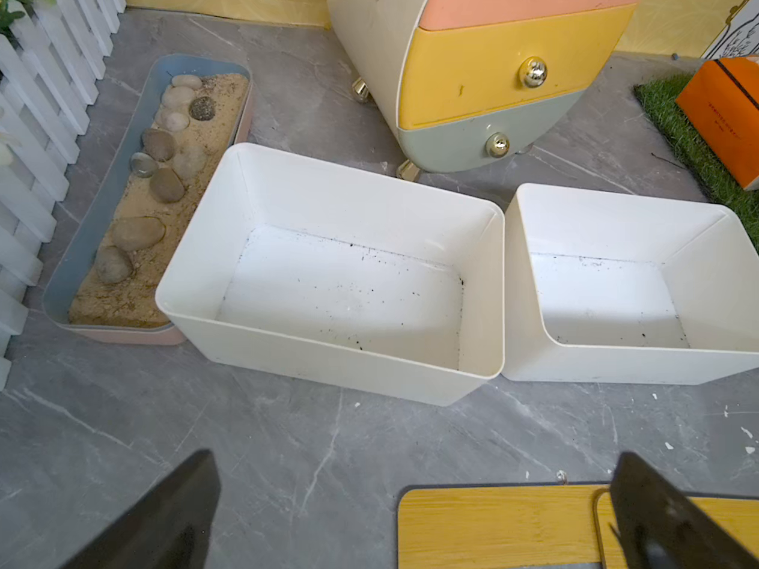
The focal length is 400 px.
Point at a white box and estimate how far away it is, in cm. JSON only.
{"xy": [640, 290], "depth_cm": 41.5}
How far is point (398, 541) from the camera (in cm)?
27.1
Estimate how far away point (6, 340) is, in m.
0.279
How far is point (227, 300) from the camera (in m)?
0.331
